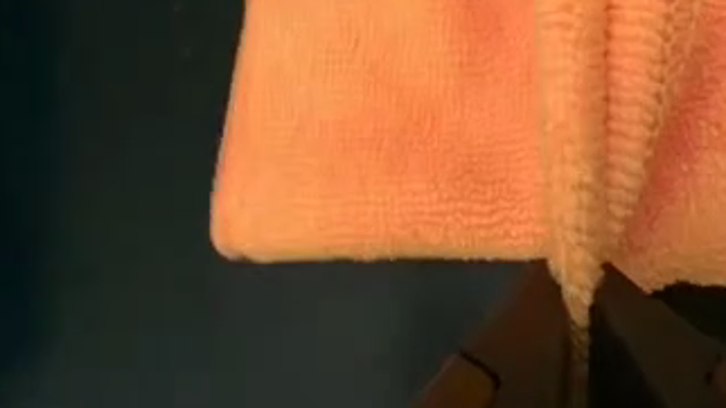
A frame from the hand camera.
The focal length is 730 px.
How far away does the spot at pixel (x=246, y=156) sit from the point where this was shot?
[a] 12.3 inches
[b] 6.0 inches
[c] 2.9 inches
b
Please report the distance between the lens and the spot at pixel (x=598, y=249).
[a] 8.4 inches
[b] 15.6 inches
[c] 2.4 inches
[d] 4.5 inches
d
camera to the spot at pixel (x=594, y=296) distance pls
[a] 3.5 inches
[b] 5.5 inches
a
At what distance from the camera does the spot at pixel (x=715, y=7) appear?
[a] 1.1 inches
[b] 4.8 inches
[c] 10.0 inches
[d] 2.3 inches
b
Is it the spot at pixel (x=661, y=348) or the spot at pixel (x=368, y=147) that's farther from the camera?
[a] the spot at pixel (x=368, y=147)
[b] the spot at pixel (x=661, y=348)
a
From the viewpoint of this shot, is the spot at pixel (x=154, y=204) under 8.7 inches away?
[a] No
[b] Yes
b
